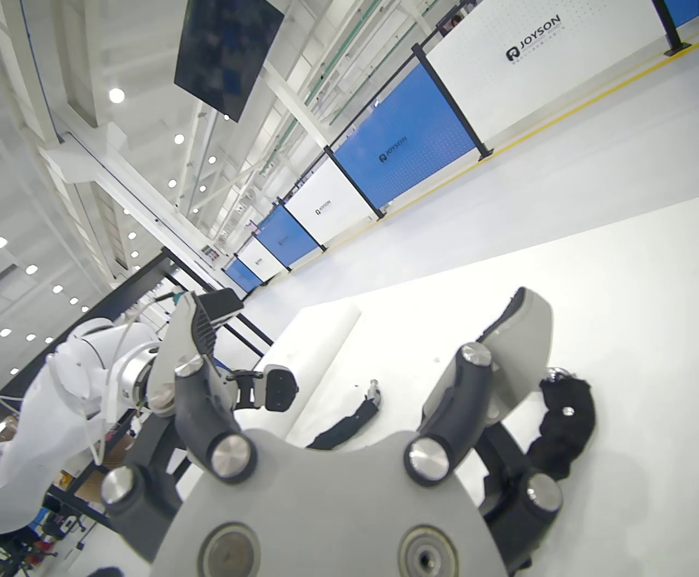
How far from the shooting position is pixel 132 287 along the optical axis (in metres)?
1.00

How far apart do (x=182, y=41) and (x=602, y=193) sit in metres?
3.94

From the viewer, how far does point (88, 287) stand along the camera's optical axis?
500.5cm

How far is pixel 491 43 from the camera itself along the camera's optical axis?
187.4 centimetres

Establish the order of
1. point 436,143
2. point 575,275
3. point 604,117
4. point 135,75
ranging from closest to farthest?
1. point 575,275
2. point 604,117
3. point 436,143
4. point 135,75

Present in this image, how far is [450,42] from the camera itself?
2006mm

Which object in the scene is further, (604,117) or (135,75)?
(135,75)

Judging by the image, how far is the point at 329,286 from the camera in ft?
10.05

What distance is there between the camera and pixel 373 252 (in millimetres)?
2884

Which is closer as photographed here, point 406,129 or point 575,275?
point 575,275

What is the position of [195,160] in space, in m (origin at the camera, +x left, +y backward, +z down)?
(2.712, -4.943, -2.271)

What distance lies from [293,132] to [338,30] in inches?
63.09

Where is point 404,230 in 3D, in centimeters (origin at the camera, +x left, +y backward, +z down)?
(-69.0, -265.4, -49.5)

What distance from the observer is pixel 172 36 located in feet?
9.31

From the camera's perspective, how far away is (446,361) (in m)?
0.31

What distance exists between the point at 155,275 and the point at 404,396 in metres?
1.17

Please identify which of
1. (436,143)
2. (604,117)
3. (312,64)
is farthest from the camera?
(312,64)

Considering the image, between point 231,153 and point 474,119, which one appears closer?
point 474,119

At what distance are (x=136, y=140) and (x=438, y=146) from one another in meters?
4.23

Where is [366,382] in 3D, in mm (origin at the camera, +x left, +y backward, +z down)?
(-43, -385, 153)

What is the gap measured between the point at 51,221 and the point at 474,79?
228.07 inches

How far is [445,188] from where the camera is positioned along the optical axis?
2.71 metres

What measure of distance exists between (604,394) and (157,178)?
6156 millimetres
